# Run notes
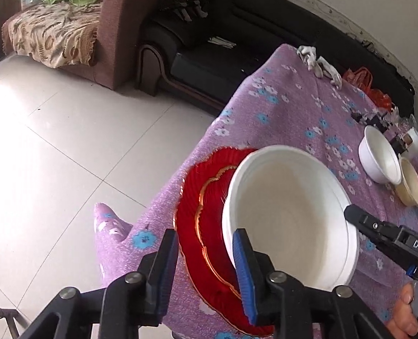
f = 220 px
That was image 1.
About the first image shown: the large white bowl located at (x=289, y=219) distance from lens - 8.0 inches.
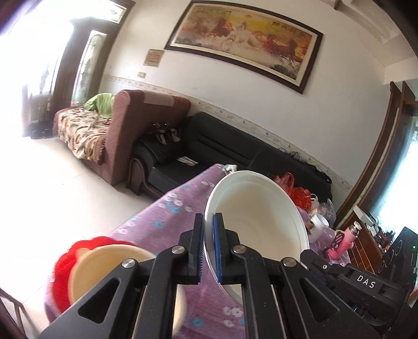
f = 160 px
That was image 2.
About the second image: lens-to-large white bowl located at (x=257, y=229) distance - 7.1 inches.
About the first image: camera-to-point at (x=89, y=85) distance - 53.0 inches.
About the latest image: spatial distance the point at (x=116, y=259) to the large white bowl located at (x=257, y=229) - 7.5 inches.
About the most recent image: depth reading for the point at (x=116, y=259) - 6.6 inches.
